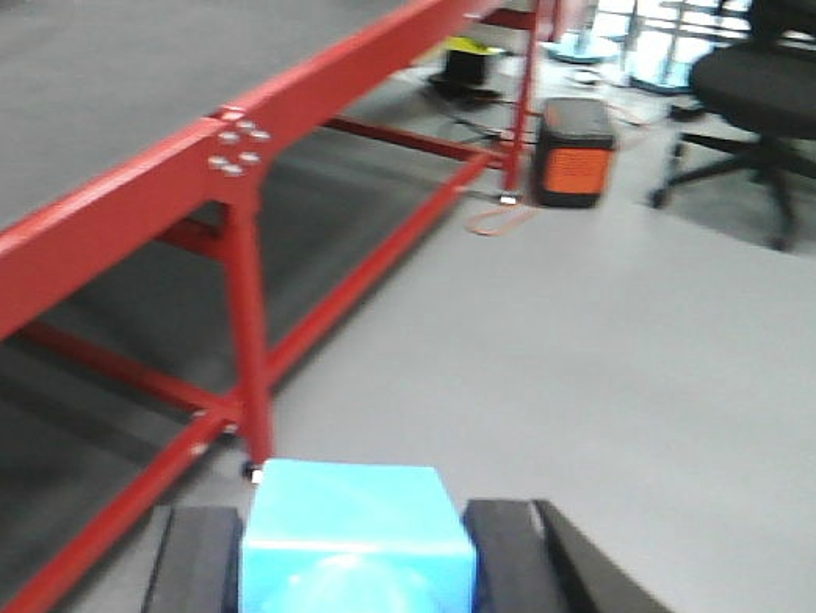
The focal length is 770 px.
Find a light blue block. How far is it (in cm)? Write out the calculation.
Position in the image: (357, 552)
Edges: (240, 605), (470, 605)
Size in the image = 470 - 240 = 230 px
Actual size ≈ 3.0 cm
Depth = focal length * actual size / size in the image = 770 * 3.0 / 230 = 10.0 cm
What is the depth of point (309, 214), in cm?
244.9
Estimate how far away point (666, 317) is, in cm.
198.8
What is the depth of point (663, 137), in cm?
283.1
